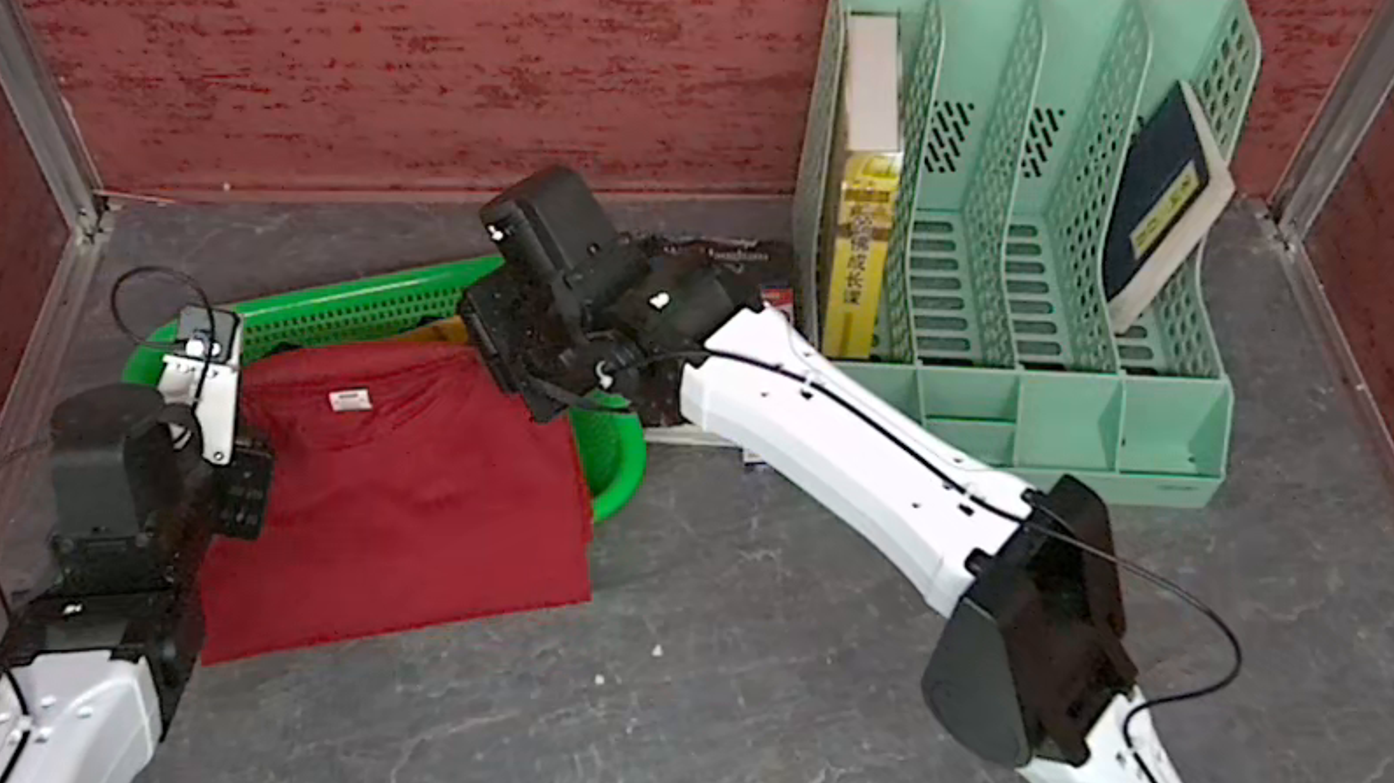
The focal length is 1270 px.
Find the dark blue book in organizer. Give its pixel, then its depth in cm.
(1172, 183), 104.8 cm
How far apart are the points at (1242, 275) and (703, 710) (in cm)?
68.0
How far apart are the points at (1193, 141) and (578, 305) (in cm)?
59.7
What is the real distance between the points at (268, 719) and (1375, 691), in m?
0.81
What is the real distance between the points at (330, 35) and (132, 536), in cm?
59.8
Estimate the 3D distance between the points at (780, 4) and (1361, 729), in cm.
71.3
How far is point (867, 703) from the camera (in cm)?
92.0
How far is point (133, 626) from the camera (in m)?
0.61
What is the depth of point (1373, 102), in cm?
114.5
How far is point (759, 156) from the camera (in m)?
1.23
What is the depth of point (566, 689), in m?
0.92
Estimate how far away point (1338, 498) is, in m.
1.03
